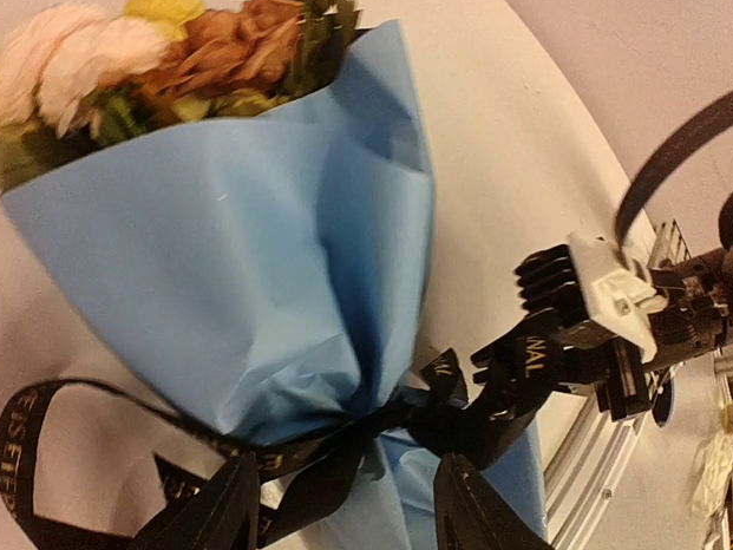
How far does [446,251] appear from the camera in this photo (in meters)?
0.30

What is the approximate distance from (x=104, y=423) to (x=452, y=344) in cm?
22.5

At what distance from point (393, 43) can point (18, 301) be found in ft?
0.79

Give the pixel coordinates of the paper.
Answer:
(244, 253)

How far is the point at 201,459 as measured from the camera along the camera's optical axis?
0.18 metres

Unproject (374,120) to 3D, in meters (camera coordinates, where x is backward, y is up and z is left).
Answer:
(-0.195, 0.079, -0.005)

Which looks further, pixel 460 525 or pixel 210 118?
pixel 210 118

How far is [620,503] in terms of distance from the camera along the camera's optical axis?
0.32 meters

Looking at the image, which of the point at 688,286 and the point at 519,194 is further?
the point at 519,194

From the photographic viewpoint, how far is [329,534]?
0.595ft

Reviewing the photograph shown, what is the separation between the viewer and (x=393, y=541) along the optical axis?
15.2cm

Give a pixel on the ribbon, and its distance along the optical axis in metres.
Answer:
[380,427], 0.172 metres

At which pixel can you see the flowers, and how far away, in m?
(162, 52), 0.143 m

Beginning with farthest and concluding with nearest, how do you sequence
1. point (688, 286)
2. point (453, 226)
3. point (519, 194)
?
point (519, 194), point (453, 226), point (688, 286)

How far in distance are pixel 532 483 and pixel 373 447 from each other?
9.4 centimetres

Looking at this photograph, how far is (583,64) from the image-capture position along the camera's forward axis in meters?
0.51

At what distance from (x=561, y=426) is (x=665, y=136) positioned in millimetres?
478

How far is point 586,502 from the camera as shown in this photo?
11.38 inches

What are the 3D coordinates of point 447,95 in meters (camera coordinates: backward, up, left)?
(-0.354, 0.172, -0.079)

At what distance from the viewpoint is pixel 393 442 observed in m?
0.17
